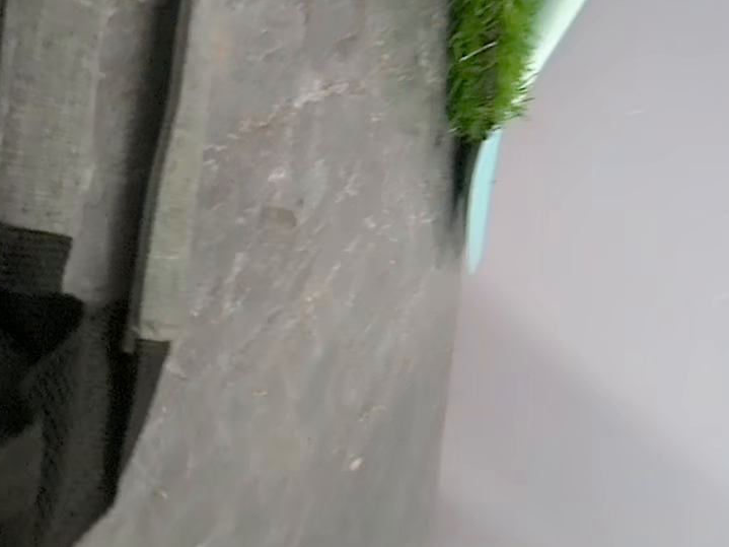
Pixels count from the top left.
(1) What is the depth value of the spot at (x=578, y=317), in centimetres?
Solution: 52 cm
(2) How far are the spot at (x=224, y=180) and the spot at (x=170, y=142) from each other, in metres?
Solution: 0.03 m
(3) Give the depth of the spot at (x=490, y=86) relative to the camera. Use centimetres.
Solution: 34 cm
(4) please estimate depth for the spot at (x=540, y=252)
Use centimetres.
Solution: 52 cm
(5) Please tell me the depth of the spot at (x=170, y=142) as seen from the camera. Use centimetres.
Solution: 13 cm
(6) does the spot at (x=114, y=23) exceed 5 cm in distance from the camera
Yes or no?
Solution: Yes
